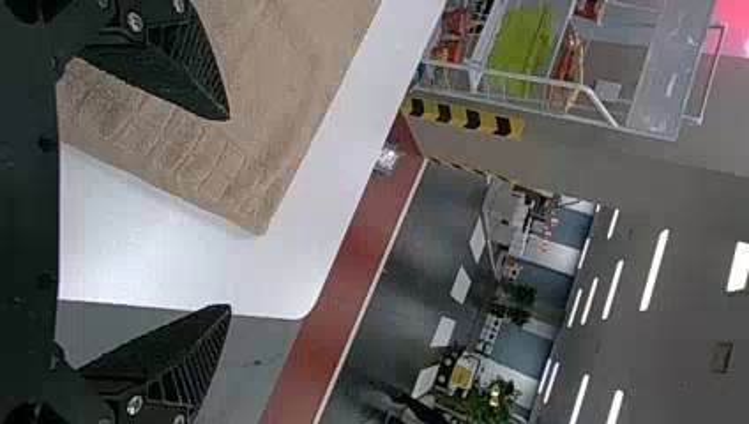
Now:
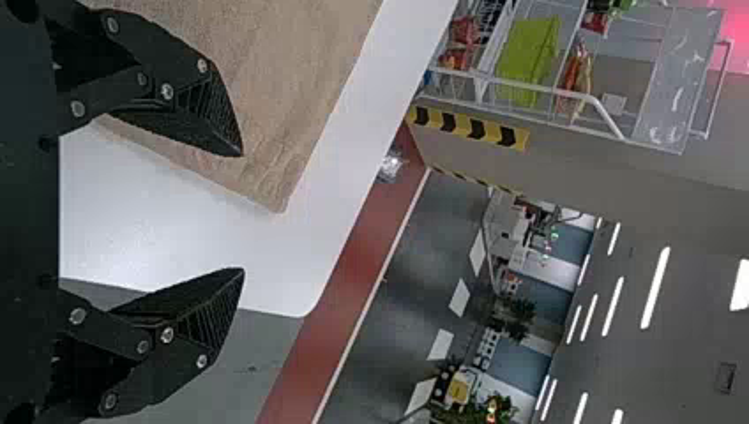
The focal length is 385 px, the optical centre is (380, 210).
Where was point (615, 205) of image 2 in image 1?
[613, 193]
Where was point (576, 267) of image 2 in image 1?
[576, 251]
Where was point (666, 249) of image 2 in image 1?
[665, 232]
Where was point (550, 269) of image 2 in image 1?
[550, 254]
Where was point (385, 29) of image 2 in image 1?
[369, 38]
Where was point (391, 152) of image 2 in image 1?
[387, 145]
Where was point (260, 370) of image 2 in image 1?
[266, 363]
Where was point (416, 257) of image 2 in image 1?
[416, 247]
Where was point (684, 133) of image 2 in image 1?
[678, 119]
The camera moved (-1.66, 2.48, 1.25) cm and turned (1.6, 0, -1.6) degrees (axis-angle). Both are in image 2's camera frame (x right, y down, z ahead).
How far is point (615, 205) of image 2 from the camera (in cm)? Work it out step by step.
In image 1: (613, 193)
Lens distortion: small
Corrected for the turn = (613, 193) rotated by (-1.6, 0, 1.6) degrees = (613, 210)
Disparity in y = 210 - 205 = 5 px, too small to triangulate
Depth ≈ 244.2 cm
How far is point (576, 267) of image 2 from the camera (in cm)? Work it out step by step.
In image 1: (576, 251)
Lens distortion: small
Corrected for the turn = (576, 251) rotated by (-1.6, 0, 1.6) degrees = (575, 267)
Disparity in x = 575 - 576 = -1 px, too small to triangulate
Depth ≈ 1233.1 cm
